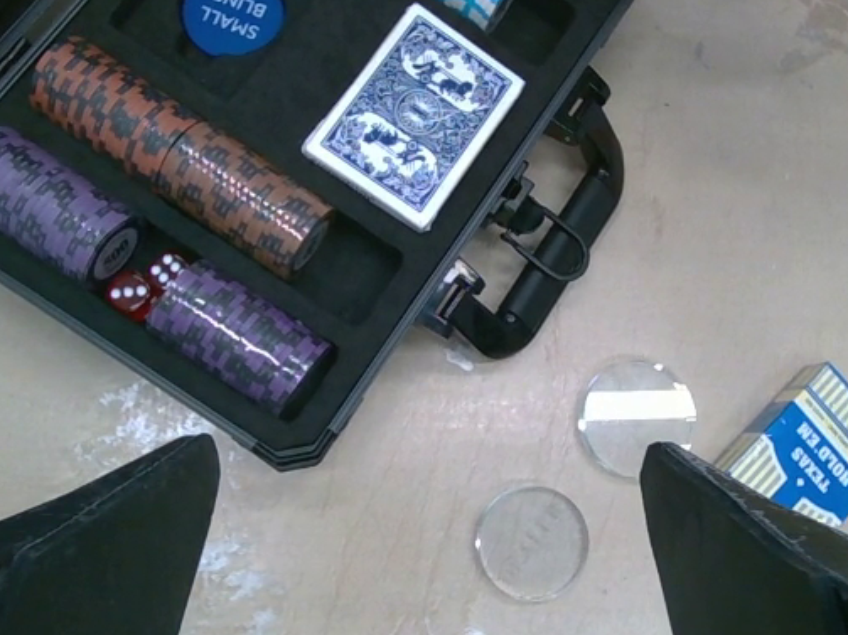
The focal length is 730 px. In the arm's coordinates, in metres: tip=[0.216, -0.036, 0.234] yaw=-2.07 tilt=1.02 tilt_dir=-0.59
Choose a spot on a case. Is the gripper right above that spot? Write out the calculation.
Case: at (279, 442)
Where the gripper would land: (380, 456)
Offset right in the image ≈ -0.045 m
Offset up in the image ≈ 0.006 m
Image right, in the arm's axes = (cos(yaw), sin(yaw)) = (cos(-2.07), sin(-2.07)) = (-0.479, -0.878)
Image up, in the arm's axes = (-sin(yaw), cos(yaw)) = (0.878, -0.479)
Move = offset right * image right + offset up * image up = -0.045 * (-0.479, -0.878) + 0.006 * (0.878, -0.479) = (0.027, 0.037) m
New position = tip + move = (0.216, -0.036) + (0.027, 0.037) = (0.243, 0.001) m
Distance to move = sqrt(0.027^2 + 0.037^2) = 0.046 m
Lined up (within 0.02 m)? 0.046 >= 0.02, so no
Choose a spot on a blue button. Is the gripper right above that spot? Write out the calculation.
Blue button: at (233, 10)
Where the gripper would land: (380, 456)
Offset right in the image ≈ -0.080 m
Offset up in the image ≈ 0.215 m
Image right, in the arm's axes = (cos(yaw), sin(yaw)) = (cos(-2.07), sin(-2.07)) = (-0.479, -0.878)
Image up, in the arm's axes = (-sin(yaw), cos(yaw)) = (0.878, -0.479)
Move = offset right * image right + offset up * image up = -0.080 * (-0.479, -0.878) + 0.215 * (0.878, -0.479) = (0.227, -0.033) m
New position = tip + move = (0.216, -0.036) + (0.227, -0.033) = (0.443, -0.069) m
Distance to move = sqrt(0.227^2 + (-0.033)^2) = 0.229 m
Lined up (within 0.02 m)? 0.229 >= 0.02, so no
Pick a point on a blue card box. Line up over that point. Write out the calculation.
Blue card box: at (811, 452)
Where the gripper would land: (380, 456)
Offset right in the image ≈ 0.228 m
Offset up in the image ≈ 0.005 m
Image right, in the arm's axes = (cos(yaw), sin(yaw)) = (cos(-2.07), sin(-2.07)) = (-0.479, -0.878)
Image up, in the arm's axes = (-sin(yaw), cos(yaw)) = (0.878, -0.479)
Move = offset right * image right + offset up * image up = 0.228 * (-0.479, -0.878) + 0.005 * (0.878, -0.479) = (-0.105, -0.203) m
New position = tip + move = (0.216, -0.036) + (-0.105, -0.203) = (0.111, -0.239) m
Distance to move = sqrt((-0.105)^2 + (-0.203)^2) = 0.229 m
Lined up before moving (within 0.02 m)? 0.229 >= 0.02, so no
